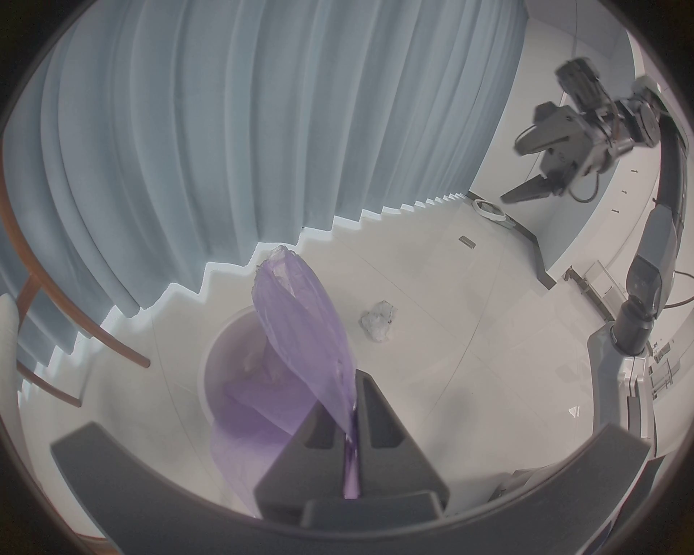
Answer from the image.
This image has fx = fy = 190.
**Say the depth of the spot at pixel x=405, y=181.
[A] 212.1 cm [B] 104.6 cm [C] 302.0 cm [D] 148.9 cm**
[B] 104.6 cm

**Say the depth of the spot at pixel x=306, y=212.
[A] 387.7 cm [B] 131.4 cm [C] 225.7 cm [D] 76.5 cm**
[D] 76.5 cm

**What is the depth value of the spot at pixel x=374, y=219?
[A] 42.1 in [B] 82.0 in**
[A] 42.1 in

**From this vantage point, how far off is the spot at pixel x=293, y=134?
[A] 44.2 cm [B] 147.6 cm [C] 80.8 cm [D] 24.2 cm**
[A] 44.2 cm

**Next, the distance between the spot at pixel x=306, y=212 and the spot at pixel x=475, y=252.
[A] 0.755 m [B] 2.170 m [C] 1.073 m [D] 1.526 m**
[C] 1.073 m

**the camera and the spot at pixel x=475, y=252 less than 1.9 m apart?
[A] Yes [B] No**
[A] Yes

